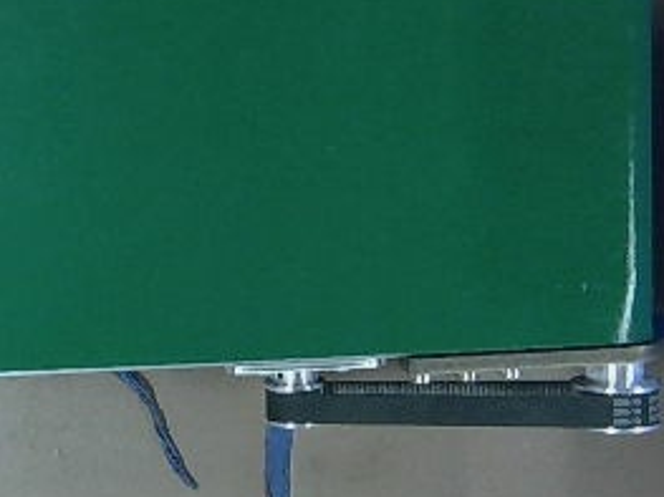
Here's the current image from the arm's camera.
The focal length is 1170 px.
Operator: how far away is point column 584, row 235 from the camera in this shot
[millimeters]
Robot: approx. 375 millimeters
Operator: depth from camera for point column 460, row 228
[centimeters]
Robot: approx. 36.9 centimeters
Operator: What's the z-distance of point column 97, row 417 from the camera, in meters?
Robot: approx. 0.427 meters
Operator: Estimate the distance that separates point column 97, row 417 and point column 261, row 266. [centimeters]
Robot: approx. 10.9 centimeters
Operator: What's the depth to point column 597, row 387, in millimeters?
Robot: approx. 378 millimeters
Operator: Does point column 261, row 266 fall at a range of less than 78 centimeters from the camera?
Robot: yes
